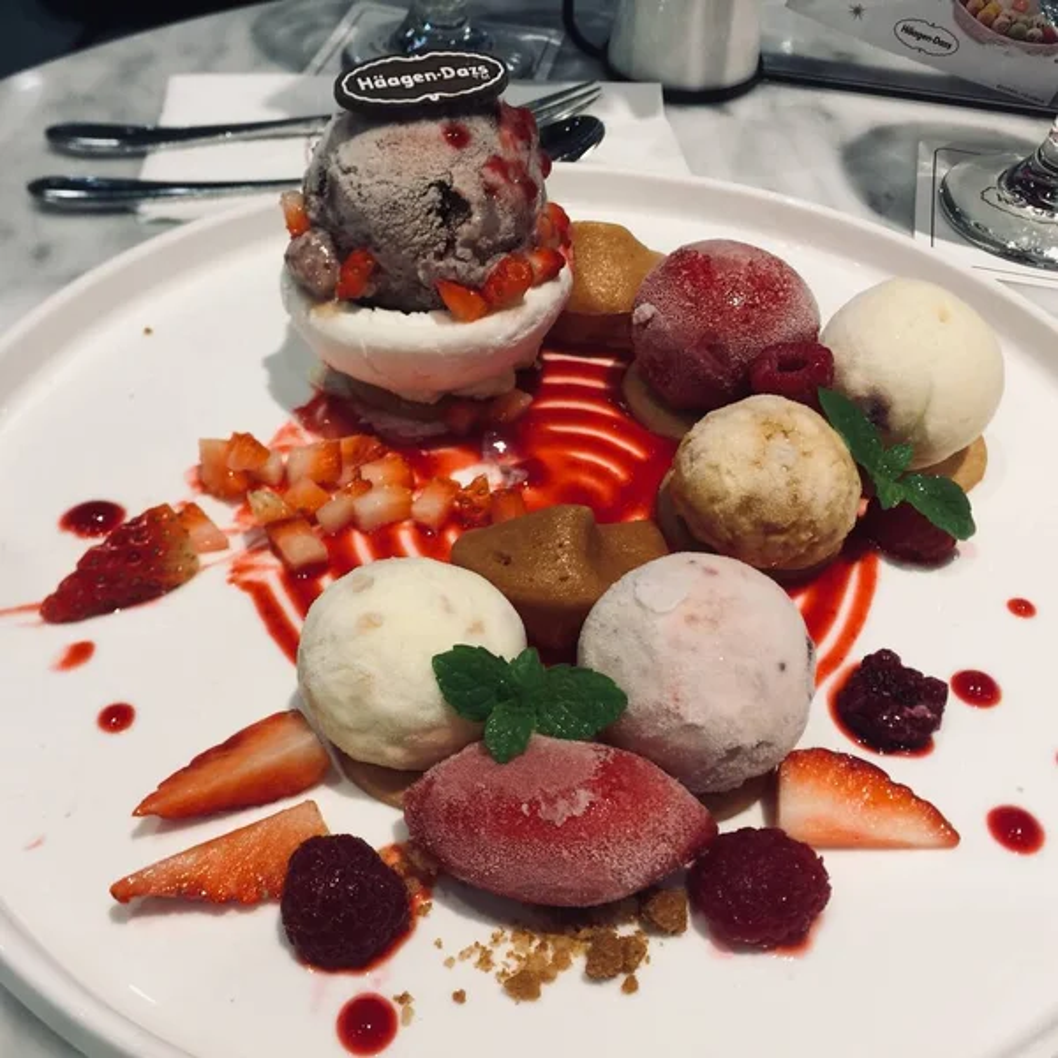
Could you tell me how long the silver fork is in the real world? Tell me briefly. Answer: Somewhere around 169 mm.
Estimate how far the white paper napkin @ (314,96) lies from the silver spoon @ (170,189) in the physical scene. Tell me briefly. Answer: Somewhere around 82 mm.
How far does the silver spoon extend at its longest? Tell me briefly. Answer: I'd say 167 mm.
